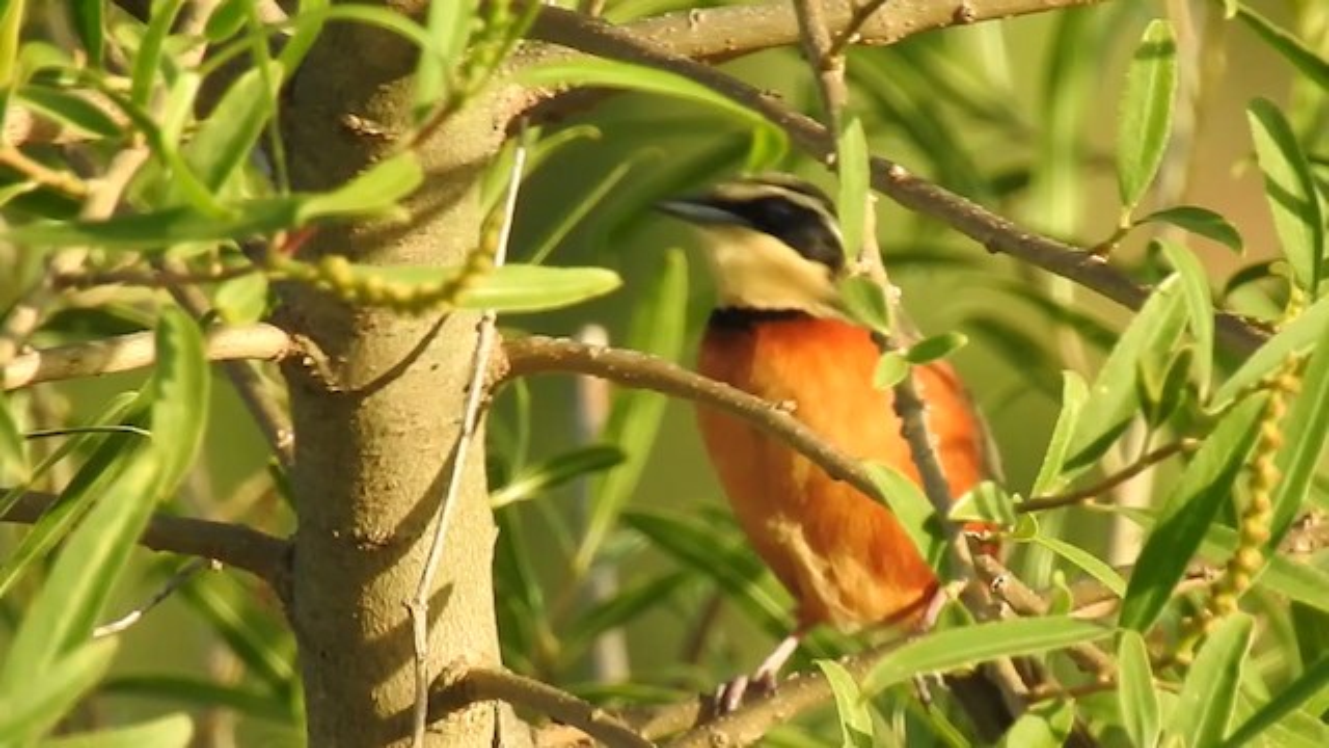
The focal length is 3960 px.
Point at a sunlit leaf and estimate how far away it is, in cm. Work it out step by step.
Pixel: (979, 647)
Endpoints: (860, 682), (1107, 628)
Size in the image = sqrt((1107 - 860)**2 + (682 - 628)**2) = 253 px
Real size ~ 4.5 cm
Distance from the camera = focal length * real size / size in the image = 3960 * 4.5 / 253 = 70.4 cm
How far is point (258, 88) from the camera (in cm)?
67.4
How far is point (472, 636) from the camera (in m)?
0.814
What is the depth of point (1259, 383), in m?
0.717
